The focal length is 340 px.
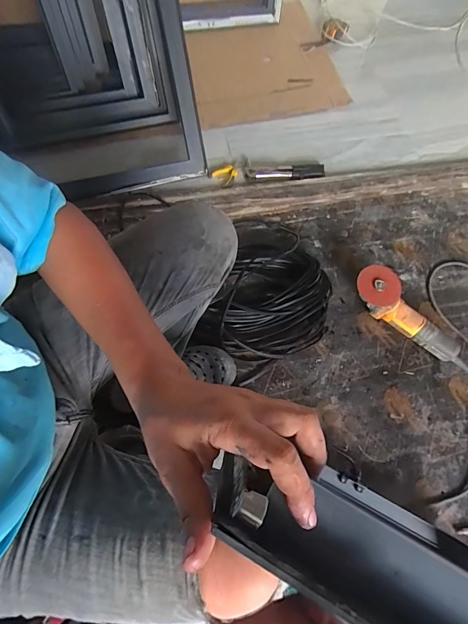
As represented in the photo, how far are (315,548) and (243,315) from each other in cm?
64.4

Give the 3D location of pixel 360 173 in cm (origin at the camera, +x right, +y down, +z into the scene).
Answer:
(38.8, -42.3, 105.1)

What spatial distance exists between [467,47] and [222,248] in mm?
1494

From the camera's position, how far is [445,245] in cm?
95.5

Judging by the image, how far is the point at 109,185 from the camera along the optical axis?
39.60 inches

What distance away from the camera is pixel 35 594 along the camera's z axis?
347mm

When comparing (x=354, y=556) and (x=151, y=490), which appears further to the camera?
(x=151, y=490)

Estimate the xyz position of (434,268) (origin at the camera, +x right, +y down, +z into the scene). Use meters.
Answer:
(0.542, -0.117, 0.929)

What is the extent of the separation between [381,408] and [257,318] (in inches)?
13.94

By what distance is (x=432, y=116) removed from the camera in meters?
1.21

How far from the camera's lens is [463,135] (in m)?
1.15

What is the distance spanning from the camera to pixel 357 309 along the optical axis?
2.902 ft

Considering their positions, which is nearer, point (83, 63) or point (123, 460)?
point (123, 460)

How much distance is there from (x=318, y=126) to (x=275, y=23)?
593mm

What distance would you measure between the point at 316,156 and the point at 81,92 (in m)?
0.79

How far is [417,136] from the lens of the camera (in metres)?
1.14

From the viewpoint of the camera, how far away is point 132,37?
38.67 inches

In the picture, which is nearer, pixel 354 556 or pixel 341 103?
pixel 354 556

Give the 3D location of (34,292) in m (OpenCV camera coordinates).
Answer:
(-0.246, -0.024, 0.423)

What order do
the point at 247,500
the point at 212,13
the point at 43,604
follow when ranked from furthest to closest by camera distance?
the point at 212,13 → the point at 43,604 → the point at 247,500

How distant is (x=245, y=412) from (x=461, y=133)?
1.37 metres

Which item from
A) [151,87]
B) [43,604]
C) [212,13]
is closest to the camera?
[43,604]

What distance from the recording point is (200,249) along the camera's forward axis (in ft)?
1.49
